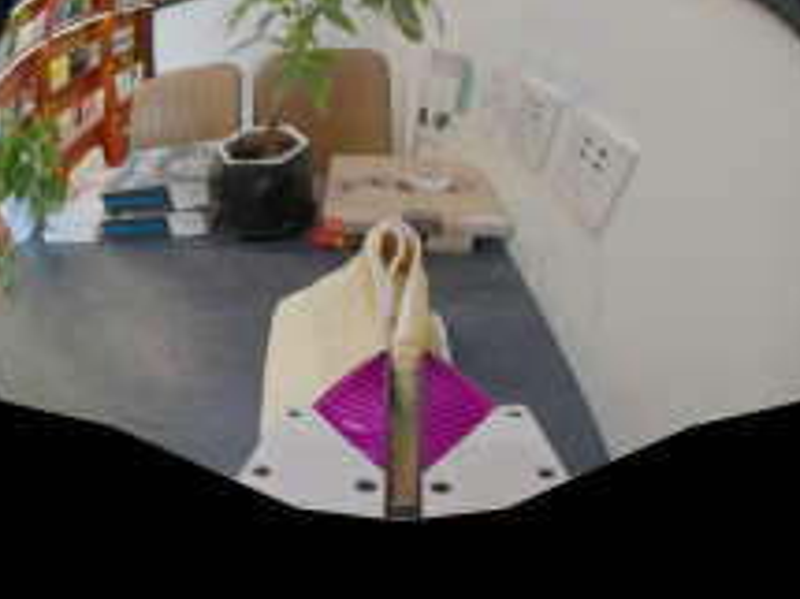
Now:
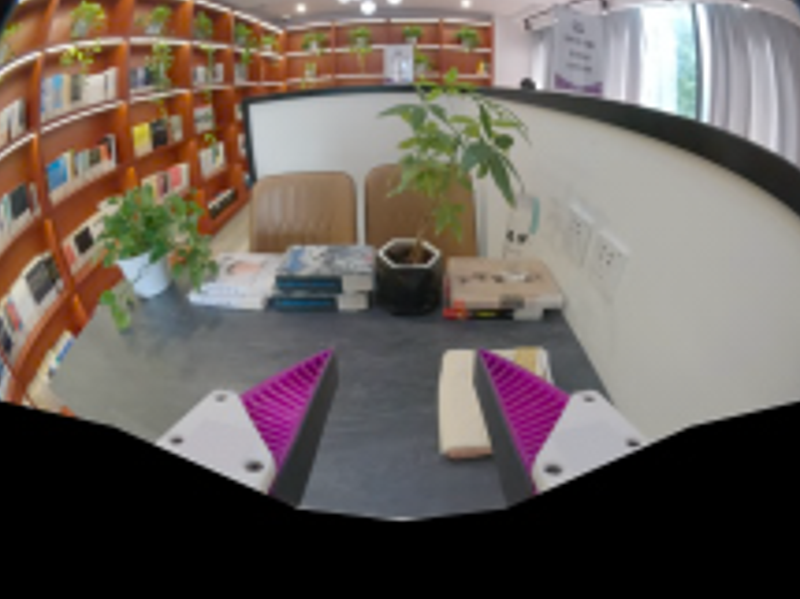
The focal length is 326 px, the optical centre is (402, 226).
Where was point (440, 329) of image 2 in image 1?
[306, 264]
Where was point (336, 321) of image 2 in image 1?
[168, 253]
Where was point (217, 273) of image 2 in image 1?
[65, 200]
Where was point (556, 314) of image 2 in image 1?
[495, 246]
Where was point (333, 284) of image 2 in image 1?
[160, 198]
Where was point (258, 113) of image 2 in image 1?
[162, 18]
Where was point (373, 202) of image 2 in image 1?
[262, 96]
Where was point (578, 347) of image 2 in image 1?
[531, 304]
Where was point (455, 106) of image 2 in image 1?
out of view
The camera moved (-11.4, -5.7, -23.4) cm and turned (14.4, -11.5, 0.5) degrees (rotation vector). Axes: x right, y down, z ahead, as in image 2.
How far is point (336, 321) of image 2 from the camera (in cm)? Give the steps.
In image 1: (168, 253)
Lens distortion: too large to triangulate
Depth ≈ 62.8 cm
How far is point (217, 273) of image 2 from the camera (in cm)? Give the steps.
In image 1: (65, 200)
Lens distortion: too large to triangulate
Depth ≈ 69.4 cm
